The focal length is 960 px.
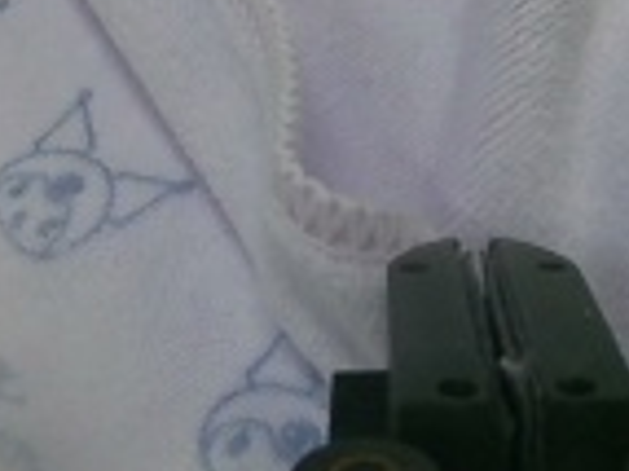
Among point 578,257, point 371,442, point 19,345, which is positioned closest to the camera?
point 371,442

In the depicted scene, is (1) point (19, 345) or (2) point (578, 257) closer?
(2) point (578, 257)

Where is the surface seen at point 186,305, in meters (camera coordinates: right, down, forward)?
(-0.017, 0.009, 0.130)

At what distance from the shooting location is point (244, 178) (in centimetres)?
13.2

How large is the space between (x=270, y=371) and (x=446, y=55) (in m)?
0.053

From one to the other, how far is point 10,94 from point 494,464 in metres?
0.119

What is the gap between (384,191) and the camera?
128 millimetres

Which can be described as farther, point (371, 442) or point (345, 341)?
point (345, 341)

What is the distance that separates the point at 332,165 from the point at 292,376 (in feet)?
0.103

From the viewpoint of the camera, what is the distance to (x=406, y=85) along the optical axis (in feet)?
0.455

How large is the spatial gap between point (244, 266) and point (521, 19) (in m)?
0.051

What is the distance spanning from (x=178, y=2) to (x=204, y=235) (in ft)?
0.142

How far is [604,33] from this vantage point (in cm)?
12.6

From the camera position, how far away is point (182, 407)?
121mm

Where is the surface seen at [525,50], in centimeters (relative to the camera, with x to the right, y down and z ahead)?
(2.9, -2.5, 12.7)

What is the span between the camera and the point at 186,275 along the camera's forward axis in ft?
0.435

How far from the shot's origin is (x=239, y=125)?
13.7cm

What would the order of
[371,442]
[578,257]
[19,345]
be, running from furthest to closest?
[19,345], [578,257], [371,442]

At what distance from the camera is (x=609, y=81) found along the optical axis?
122 millimetres

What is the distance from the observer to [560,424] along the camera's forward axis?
0.242 ft

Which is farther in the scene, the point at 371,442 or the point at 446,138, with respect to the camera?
the point at 446,138

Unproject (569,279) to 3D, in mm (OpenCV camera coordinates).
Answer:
(25, 4, 93)

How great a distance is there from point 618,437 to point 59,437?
78 mm
